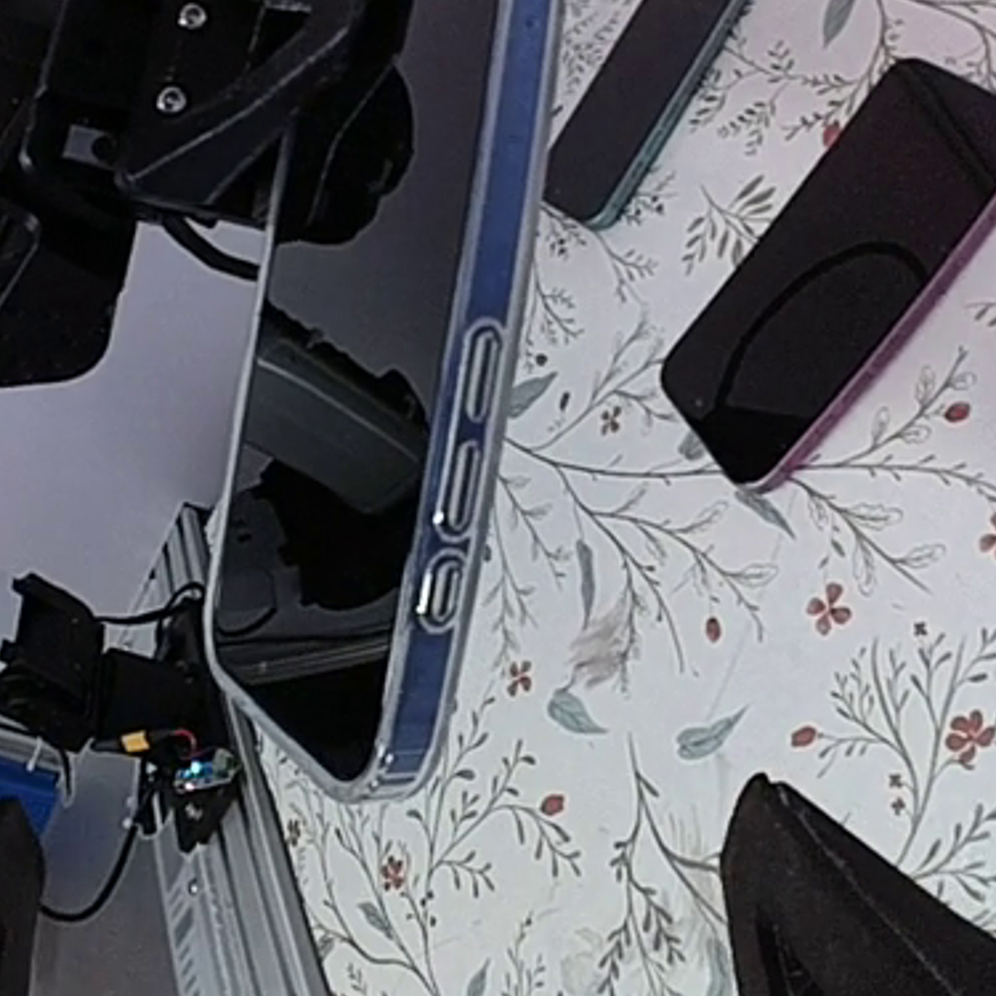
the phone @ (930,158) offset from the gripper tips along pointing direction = 0.177 m
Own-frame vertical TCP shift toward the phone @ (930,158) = up
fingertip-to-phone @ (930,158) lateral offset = 0.171 m to the right
